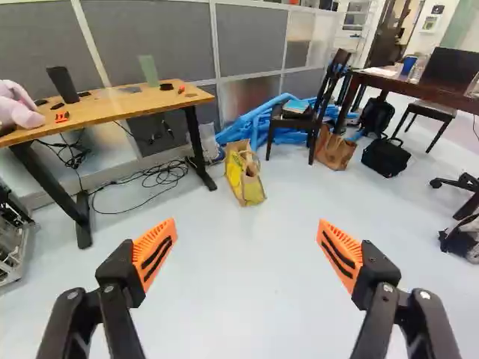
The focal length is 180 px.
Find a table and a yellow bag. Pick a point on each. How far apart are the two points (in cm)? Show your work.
Table: at (150, 98), depth ≈ 101.3 cm
Yellow bag: at (243, 179), depth ≈ 120.8 cm
Difference across the image ≈ 69.8 cm
Depth difference = 120.8 - 101.3 = 19.5 cm
Straight-line distance = √(difference across the image² + depth difference²) = √(69.8² + 19.5²) = 72.5 cm
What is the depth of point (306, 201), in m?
1.40
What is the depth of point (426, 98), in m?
1.10
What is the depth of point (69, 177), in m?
1.38
